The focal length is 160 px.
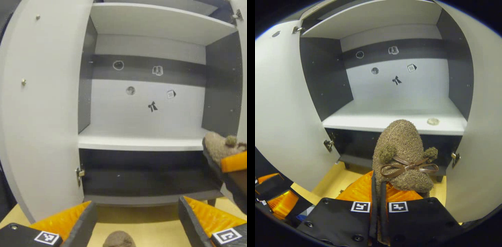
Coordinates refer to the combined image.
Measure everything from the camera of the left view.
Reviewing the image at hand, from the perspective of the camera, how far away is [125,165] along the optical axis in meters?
0.695

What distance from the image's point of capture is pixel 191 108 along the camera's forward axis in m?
0.671

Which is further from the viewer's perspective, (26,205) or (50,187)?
(50,187)

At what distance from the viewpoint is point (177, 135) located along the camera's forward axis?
1.740 feet

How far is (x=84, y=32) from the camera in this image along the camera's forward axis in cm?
37.1

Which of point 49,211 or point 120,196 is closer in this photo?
point 49,211

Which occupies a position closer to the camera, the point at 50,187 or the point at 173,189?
the point at 50,187

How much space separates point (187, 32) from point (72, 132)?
0.591 meters

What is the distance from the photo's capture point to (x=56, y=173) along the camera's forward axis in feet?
0.885

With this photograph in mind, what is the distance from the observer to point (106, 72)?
2.096ft

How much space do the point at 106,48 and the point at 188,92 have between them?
42.0cm

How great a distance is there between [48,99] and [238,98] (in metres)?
0.529

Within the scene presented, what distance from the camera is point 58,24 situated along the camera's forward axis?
0.209m

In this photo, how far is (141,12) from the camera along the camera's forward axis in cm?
39.9

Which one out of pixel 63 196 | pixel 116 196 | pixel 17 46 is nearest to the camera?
pixel 17 46

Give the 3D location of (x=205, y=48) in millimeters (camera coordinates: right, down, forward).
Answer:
(379, -399, 601)

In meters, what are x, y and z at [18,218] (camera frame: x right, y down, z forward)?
(-0.417, 0.417, 0.404)

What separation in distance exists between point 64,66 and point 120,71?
38.8cm

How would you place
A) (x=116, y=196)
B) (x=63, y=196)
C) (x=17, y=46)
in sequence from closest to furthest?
(x=17, y=46), (x=63, y=196), (x=116, y=196)

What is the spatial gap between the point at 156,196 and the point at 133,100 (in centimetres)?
43.9

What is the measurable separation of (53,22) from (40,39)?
53mm

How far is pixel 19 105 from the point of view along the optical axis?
0.157m

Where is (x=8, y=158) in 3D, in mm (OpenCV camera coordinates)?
(-126, 43, 137)
